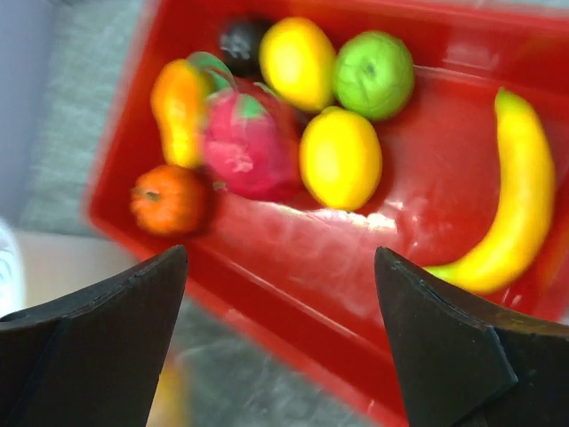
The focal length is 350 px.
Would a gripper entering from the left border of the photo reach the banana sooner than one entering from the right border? no
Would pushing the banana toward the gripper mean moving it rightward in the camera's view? no
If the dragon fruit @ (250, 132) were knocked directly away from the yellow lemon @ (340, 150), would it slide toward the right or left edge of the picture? left
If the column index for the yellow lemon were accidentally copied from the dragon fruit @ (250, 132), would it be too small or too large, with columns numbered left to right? too small
